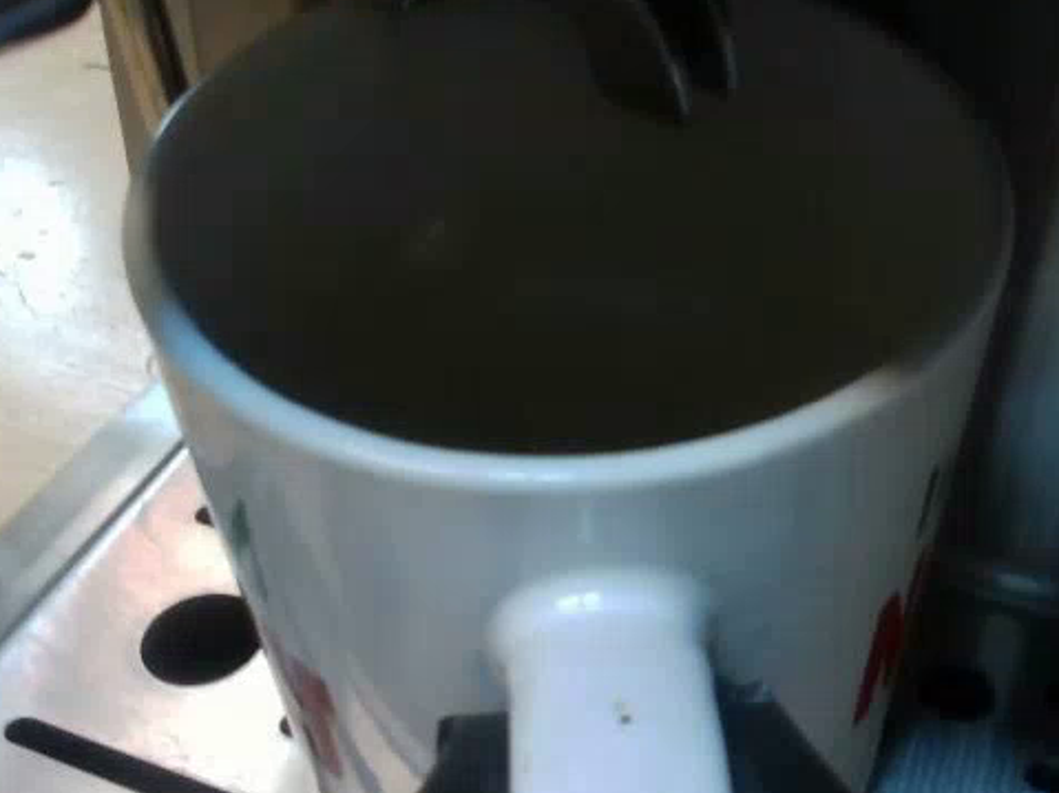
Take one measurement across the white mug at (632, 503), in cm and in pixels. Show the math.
Actual size ~ 7.1 cm
Edges: (214, 513), (939, 497)
Size in pixels = sqrt((939 - 214)**2 + (513 - 497)**2) = 725 px
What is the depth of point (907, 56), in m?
0.146
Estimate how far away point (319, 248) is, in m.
0.151
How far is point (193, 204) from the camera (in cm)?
13.3
